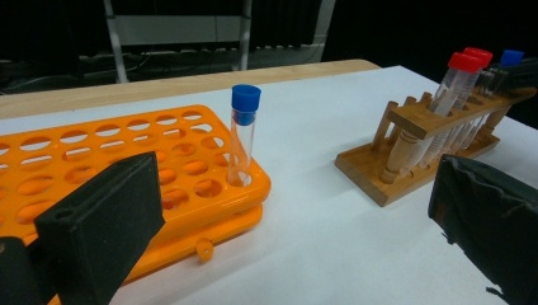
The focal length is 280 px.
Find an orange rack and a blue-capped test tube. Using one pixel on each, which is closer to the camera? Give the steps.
Orange rack: pixel (55, 156), depth ≈ 18.4 cm
Blue-capped test tube: pixel (245, 92), depth ≈ 15.1 cm
Depths: 15.1 < 18.4
Answer: blue-capped test tube
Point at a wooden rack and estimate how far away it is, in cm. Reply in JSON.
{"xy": [364, 163], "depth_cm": 28.1}
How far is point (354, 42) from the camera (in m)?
1.320
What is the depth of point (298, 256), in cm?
20.5
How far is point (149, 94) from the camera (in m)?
0.397
